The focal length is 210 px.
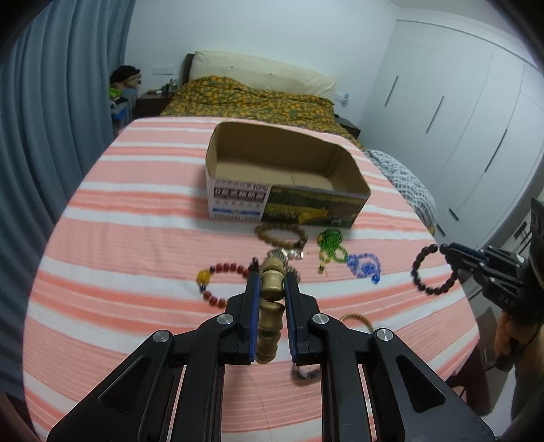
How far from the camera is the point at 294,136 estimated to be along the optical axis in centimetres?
44.3

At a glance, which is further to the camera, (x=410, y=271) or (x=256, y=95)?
(x=256, y=95)

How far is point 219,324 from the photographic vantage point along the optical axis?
69 millimetres

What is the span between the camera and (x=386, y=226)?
0.440 meters

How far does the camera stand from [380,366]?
0.048m

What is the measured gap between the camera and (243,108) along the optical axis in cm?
172.2

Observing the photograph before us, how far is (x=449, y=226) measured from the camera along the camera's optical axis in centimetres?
143.4

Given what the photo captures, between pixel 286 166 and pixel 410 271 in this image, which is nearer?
pixel 410 271

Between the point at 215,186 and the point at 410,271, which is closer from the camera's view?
the point at 215,186

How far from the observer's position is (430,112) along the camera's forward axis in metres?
1.461

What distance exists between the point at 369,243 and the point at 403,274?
0.098 meters

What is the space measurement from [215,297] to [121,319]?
126 millimetres

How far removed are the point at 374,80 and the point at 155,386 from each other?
3.283 metres

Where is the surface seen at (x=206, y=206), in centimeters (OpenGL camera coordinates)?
(-10.9, 3.2, -35.0)

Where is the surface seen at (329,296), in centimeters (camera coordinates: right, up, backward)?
(8.7, -10.4, -28.5)

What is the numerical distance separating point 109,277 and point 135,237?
0.251 ft

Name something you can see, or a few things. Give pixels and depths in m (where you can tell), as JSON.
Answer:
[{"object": "brown bead bracelet", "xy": [280, 234]}, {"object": "tan wooden bead bracelet", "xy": [271, 292]}, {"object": "red bead bracelet", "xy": [221, 280]}, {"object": "open cardboard box", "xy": [351, 166], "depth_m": 0.428}, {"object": "orange patterned cover", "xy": [251, 98], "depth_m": 1.804}]

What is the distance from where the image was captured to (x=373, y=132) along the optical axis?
2365 mm
